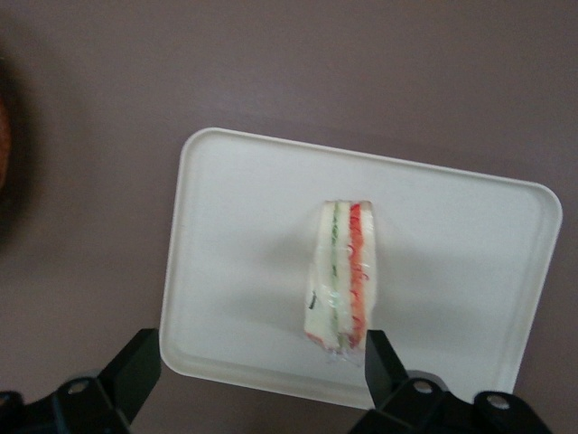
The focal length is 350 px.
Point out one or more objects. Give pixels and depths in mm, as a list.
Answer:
- sandwich (341,276): 316 mm
- tray (235,253): 365 mm

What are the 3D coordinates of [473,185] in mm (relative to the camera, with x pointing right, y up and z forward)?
(179, 35, 343)

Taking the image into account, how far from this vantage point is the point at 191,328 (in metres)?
0.38

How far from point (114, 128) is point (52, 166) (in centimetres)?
7.9

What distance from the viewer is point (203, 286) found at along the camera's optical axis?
37.2 centimetres

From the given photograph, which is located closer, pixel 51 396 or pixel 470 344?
pixel 51 396

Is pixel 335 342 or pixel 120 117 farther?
pixel 120 117

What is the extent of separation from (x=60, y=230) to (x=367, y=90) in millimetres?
351

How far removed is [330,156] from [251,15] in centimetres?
15.5

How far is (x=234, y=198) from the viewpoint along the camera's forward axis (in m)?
0.36

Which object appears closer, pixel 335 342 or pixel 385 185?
pixel 335 342

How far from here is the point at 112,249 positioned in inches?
14.74

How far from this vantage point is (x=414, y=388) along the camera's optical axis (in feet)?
0.34

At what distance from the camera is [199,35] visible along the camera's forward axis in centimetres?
34.0

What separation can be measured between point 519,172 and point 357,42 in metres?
0.20

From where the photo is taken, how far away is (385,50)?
1.091 feet

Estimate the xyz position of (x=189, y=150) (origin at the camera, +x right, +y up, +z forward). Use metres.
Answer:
(-0.103, 0.072, 0.352)

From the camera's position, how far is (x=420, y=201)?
1.142 ft
